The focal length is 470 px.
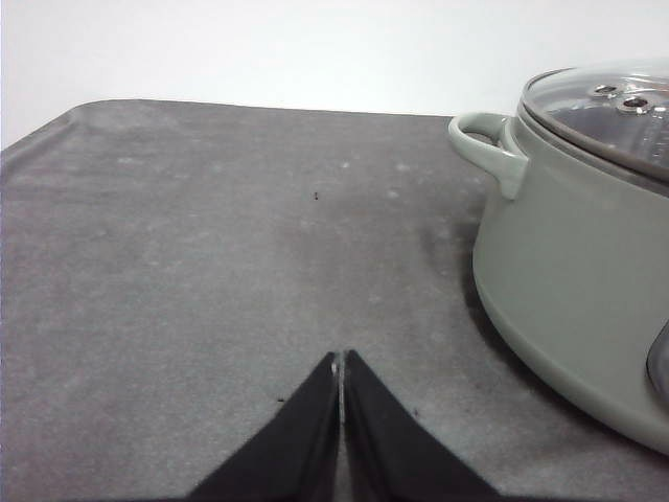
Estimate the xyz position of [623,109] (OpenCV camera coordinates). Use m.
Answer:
(0.125, -0.064, 0.216)

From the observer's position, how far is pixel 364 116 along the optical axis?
69.6 centimetres

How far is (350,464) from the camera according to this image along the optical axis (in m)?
0.097

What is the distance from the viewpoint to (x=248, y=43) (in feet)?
2.184

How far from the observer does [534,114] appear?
24.4 centimetres

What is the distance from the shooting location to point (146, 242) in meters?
0.384

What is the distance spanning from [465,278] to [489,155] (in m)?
0.136

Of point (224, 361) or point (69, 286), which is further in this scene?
point (69, 286)

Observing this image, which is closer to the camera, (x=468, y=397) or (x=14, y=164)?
(x=468, y=397)

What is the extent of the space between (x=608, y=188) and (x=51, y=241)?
388mm

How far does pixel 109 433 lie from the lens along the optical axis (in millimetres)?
235

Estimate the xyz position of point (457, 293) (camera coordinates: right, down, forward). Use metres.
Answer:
(0.080, 0.032, 0.347)

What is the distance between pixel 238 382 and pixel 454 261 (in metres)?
0.197

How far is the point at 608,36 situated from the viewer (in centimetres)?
66.3

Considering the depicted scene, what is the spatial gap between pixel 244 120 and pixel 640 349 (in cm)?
57.1

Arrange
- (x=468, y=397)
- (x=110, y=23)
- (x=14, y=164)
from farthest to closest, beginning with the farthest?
(x=110, y=23)
(x=14, y=164)
(x=468, y=397)

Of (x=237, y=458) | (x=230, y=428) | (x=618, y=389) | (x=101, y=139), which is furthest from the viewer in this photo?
(x=101, y=139)

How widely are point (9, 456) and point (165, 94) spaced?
591 millimetres

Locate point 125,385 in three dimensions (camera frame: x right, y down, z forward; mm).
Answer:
(-121, 74, 261)

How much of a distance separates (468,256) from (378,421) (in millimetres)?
325

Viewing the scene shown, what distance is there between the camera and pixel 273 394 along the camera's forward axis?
0.261 meters

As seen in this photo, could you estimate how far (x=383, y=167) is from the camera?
54.0cm

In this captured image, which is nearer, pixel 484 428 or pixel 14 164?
pixel 484 428
